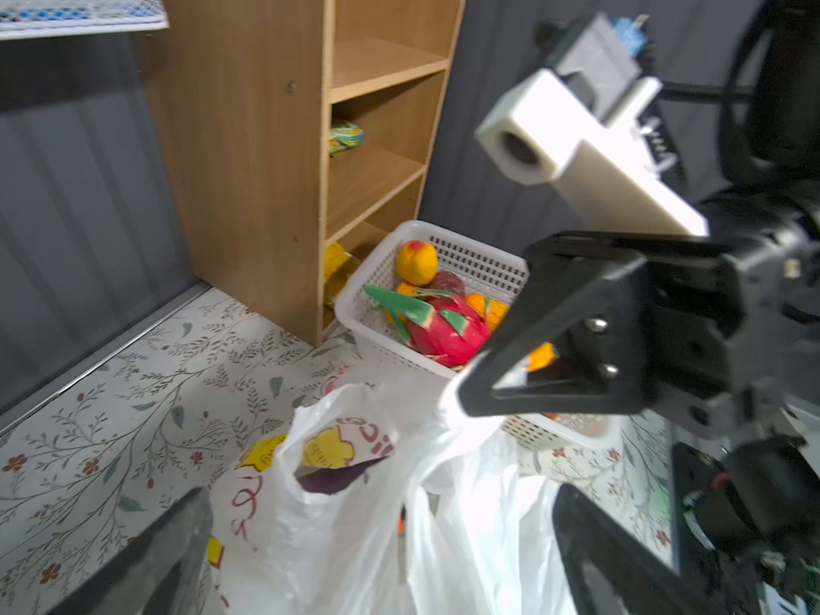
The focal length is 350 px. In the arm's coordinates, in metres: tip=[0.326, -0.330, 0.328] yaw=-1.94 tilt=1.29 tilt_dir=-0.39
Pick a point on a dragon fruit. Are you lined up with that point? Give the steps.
Dragon fruit: pixel (446, 329)
Spot straight below the gripper: below the image
Gap right in the image ≈ 0.115 m
Gap up in the image ≈ 0.279 m
Image right, in the arm's axes = (cos(yaw), sin(yaw)) = (cos(-1.94), sin(-1.94)) = (-0.361, -0.933)
Image up, in the arm's axes = (-sin(yaw), cos(yaw)) = (0.933, -0.361)
Move = gap right * image right + gap up * image up = 0.115 * (-0.361, -0.933) + 0.279 * (0.933, -0.361) = (0.219, -0.208) m
New position = tip + move = (0.326, -0.330) + (0.219, -0.208) = (0.545, -0.538) m
Length of the move = sqrt(0.219^2 + (-0.208)^2) = 0.302 m
Lined up (within 0.02 m)? 0.302 >= 0.02, so no
